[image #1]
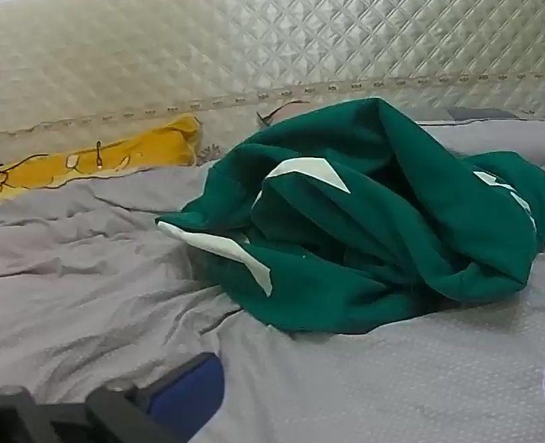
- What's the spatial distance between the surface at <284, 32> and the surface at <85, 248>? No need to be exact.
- It comes to 681 millimeters.
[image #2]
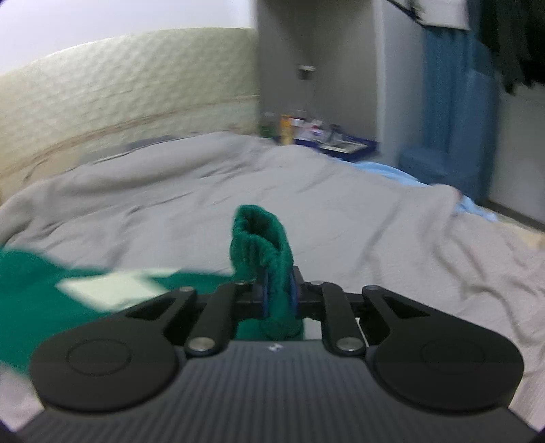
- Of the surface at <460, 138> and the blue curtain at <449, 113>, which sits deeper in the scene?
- The blue curtain at <449, 113> is the more distant one.
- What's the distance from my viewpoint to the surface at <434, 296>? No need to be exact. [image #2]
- 215 millimeters.
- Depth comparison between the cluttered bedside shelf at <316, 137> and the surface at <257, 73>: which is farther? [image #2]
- That's the cluttered bedside shelf at <316, 137>.
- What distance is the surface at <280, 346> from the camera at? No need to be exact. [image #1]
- About 467 millimeters.
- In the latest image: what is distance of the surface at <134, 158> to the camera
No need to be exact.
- 534 millimeters.
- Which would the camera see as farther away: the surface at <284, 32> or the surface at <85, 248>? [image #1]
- The surface at <284, 32>, by depth.
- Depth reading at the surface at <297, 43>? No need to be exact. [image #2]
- It's about 1124 millimeters away.
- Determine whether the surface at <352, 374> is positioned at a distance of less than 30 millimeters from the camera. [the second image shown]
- No
